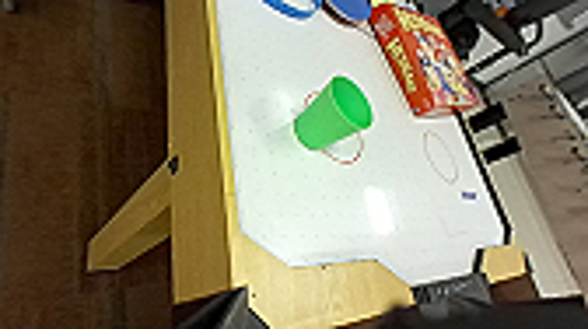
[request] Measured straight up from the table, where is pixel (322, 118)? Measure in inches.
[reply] around 2.3 in
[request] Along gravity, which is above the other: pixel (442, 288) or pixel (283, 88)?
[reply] pixel (442, 288)
